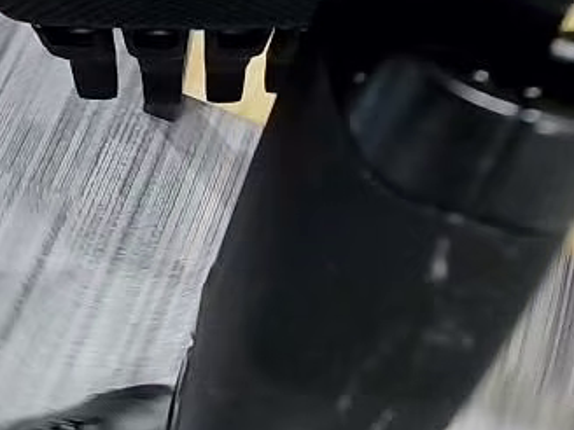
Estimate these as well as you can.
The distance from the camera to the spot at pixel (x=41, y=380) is 562 mm.
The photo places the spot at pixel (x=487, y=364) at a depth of 68 mm.
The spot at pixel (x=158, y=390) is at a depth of 589 mm.
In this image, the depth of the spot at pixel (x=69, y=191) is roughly 600 mm.
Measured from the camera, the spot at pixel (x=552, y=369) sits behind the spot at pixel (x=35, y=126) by 125 mm.
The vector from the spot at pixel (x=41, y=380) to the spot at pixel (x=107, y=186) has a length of 225 mm.
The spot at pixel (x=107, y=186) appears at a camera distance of 613 mm.
